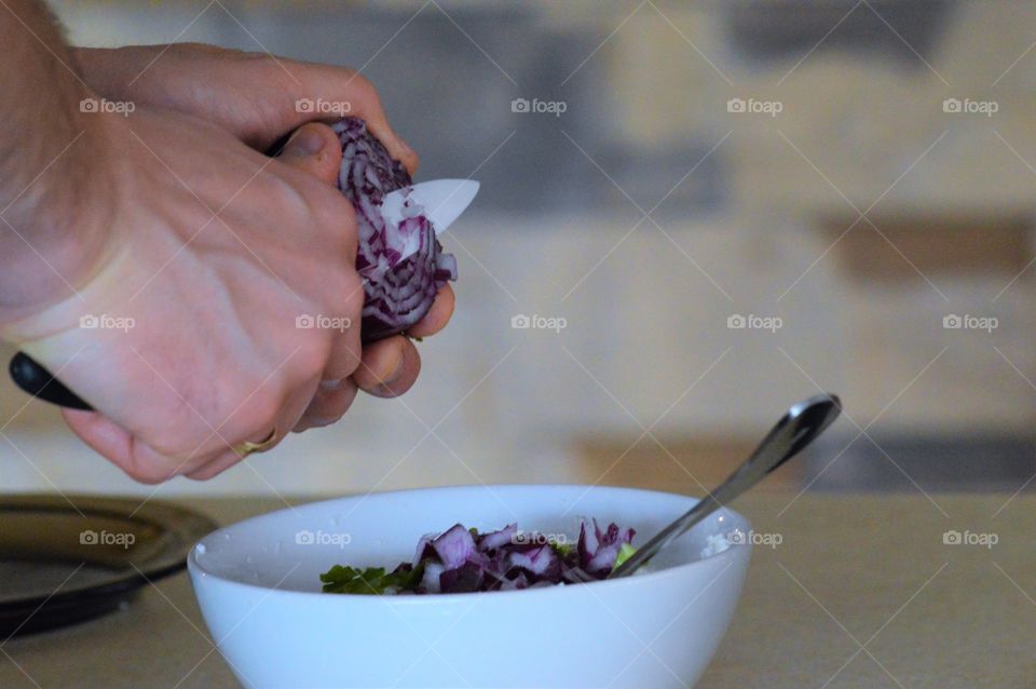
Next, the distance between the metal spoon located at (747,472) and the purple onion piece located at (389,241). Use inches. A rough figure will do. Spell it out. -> seven inches
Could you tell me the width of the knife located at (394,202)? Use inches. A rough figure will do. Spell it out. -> one inch
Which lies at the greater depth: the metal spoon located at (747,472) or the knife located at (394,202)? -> the knife
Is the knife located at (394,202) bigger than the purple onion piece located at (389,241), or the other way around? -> the knife
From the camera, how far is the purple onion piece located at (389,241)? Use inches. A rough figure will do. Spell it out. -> twenty-six inches
